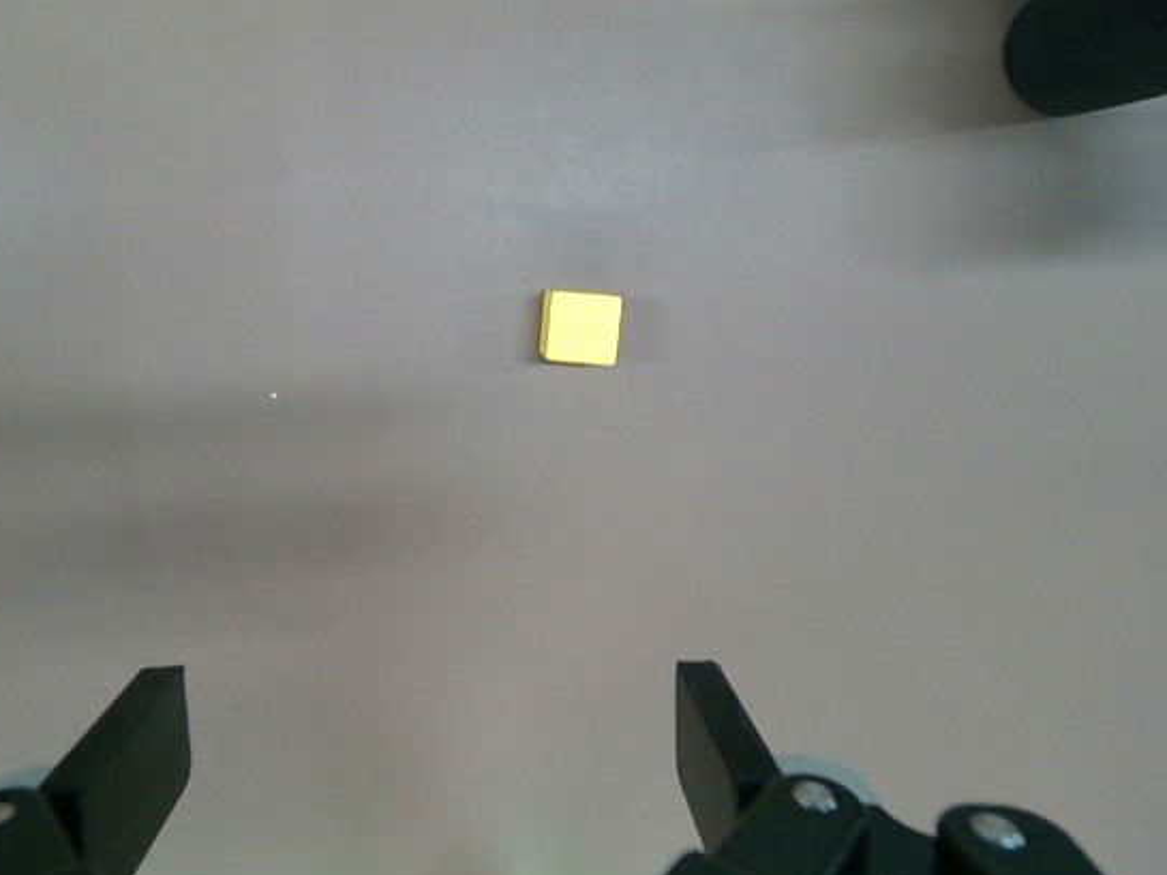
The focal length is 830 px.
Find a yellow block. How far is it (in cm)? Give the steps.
Position in the image: (579, 332)
Edges: (543, 324), (618, 331)
Size in pixels = √((618 − 543)² + (331 − 324)²) = 75 px
Actual size ≈ 5.3 cm
Distance = focal length × actual size / size in pixels = 830 × 5.3 / 75 = 58.7 cm
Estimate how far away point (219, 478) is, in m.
0.639
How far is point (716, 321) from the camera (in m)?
0.643
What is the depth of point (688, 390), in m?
0.648
